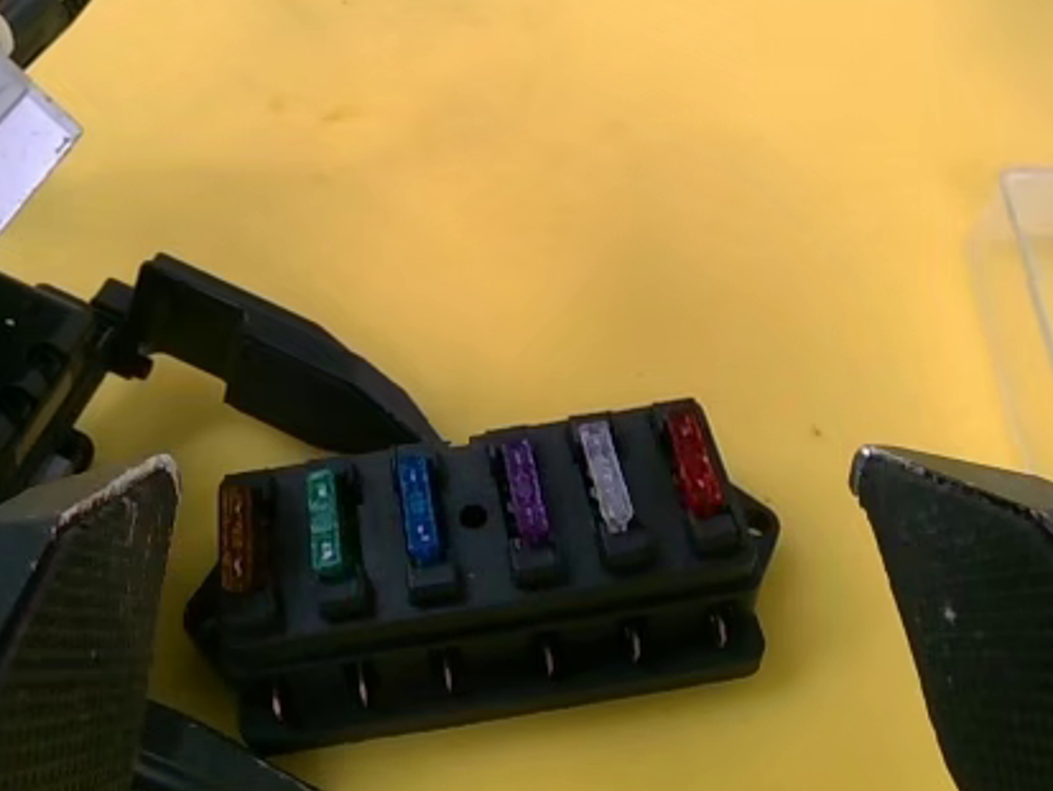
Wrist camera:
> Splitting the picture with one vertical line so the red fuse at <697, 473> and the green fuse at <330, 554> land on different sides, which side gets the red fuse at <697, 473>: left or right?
right
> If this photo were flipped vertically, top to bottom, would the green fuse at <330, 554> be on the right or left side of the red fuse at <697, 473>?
left
